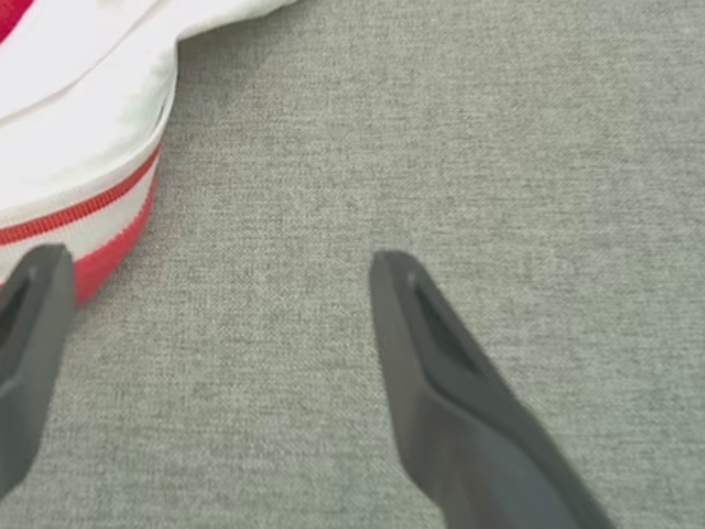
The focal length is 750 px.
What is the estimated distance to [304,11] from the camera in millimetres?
218

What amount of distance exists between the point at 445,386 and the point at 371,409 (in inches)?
3.15

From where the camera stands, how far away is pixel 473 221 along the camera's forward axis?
189 millimetres

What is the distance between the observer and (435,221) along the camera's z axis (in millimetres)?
188

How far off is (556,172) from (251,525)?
112mm

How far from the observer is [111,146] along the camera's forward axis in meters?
0.150

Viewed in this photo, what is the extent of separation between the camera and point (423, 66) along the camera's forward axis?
210 mm

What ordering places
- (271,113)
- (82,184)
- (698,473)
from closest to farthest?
(82,184) → (698,473) → (271,113)

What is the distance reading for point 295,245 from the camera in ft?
0.596

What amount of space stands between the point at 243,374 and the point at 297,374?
1.2 centimetres

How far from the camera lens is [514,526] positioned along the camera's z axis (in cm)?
7.6

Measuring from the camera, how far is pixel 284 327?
172 millimetres

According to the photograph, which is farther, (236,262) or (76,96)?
(236,262)

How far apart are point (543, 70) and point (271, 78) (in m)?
0.073

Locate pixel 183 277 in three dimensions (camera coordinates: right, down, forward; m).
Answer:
(-0.040, 0.003, 0.175)

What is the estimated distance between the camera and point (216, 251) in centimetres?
17.9

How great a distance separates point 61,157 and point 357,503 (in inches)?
3.65

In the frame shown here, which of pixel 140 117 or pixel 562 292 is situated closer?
pixel 140 117

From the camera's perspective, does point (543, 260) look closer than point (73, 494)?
No

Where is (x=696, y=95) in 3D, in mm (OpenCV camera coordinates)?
(88, -45, 212)

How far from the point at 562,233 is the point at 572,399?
40mm

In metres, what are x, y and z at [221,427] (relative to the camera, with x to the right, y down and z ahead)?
(-0.028, 0.035, 0.161)

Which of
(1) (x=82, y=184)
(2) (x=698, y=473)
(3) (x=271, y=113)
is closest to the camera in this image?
(1) (x=82, y=184)
